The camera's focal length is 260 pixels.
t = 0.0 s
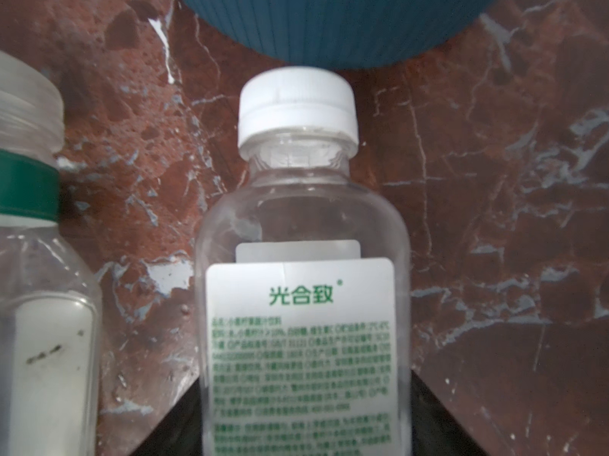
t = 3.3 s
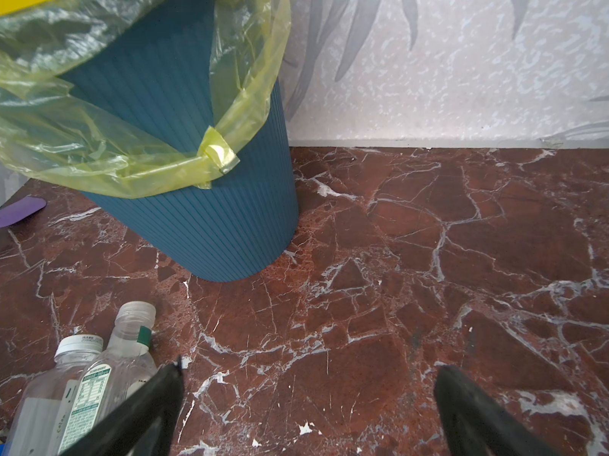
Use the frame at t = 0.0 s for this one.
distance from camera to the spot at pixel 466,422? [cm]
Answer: 11.7 centimeters
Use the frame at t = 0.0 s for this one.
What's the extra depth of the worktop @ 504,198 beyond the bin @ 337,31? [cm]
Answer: 2.4 centimeters
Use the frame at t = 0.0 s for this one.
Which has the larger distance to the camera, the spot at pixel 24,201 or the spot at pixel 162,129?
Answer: The spot at pixel 162,129
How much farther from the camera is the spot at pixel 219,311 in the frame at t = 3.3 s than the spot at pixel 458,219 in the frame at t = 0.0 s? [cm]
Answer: 21.3 centimeters
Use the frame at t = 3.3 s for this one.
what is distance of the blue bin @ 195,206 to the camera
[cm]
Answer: 22.5 centimeters
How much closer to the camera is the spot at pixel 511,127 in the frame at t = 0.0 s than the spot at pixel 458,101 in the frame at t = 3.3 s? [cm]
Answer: 29.1 centimeters
